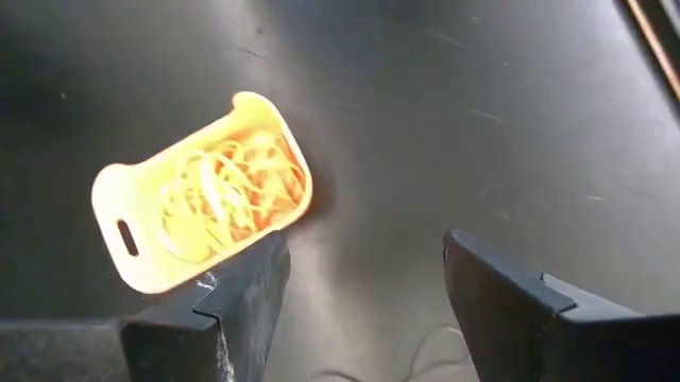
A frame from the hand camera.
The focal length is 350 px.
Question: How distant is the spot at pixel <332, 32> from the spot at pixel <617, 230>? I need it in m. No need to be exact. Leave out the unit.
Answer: 0.30

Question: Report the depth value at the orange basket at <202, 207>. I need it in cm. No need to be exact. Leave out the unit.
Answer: 29

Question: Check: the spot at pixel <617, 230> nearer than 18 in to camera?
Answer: yes

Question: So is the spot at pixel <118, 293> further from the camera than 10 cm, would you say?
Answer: yes

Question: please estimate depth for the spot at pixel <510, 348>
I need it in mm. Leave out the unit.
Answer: 70

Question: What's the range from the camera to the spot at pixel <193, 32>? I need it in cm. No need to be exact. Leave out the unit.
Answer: 34

